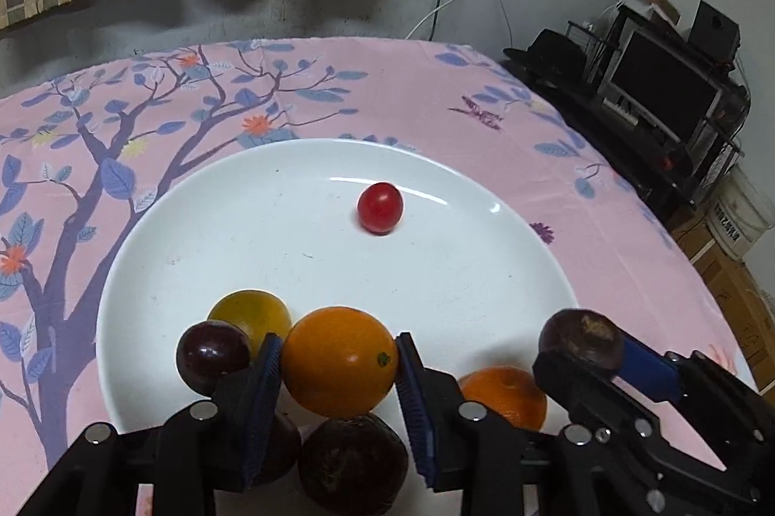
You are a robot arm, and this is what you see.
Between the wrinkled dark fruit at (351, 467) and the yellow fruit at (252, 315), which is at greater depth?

the yellow fruit

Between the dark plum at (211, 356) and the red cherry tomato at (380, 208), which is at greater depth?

the red cherry tomato

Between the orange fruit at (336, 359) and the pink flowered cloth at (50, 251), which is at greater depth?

the pink flowered cloth

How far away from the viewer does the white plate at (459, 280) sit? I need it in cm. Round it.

21 centimetres

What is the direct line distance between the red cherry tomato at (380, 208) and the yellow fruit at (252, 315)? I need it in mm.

108 millimetres

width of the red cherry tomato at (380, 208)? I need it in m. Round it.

0.03 metres

